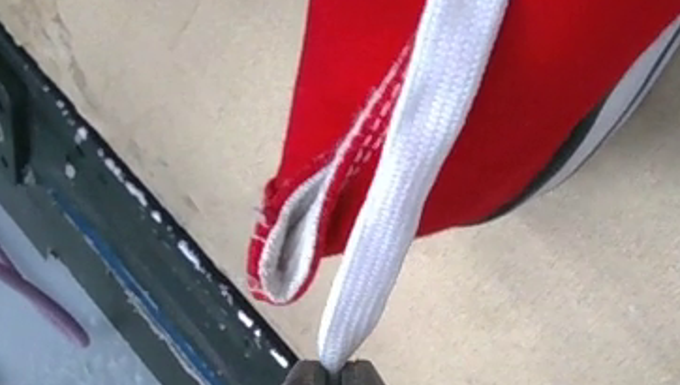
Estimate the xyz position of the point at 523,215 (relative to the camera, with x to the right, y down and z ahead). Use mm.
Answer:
(43, 6, 193)

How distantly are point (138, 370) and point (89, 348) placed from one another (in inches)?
2.29

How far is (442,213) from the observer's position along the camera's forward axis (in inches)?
5.20

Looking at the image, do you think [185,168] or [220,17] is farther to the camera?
[185,168]

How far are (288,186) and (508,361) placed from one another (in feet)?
0.331

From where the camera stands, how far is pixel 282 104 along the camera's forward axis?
0.796 ft

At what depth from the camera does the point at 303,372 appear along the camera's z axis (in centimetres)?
13.0

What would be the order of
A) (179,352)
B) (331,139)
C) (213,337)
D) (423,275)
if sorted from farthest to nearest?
(179,352), (213,337), (423,275), (331,139)

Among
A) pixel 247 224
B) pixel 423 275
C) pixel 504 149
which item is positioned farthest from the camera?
pixel 247 224

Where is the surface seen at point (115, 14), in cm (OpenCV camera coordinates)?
(-7.8, -6.1, 29.2)

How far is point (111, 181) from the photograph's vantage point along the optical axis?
0.348 metres

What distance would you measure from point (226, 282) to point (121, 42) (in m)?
0.097

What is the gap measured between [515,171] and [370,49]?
0.035 metres

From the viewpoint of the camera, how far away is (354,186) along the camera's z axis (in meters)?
0.135

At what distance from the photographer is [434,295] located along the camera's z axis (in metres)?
0.229

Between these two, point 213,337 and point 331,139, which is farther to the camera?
point 213,337

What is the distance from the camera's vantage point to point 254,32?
23.9 cm

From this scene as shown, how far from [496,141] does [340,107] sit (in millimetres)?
39

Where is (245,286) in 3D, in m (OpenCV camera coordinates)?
(-0.037, 0.036, 0.313)

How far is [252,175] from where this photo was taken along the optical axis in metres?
0.272

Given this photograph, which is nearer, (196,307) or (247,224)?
(247,224)

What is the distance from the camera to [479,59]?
10.3 centimetres
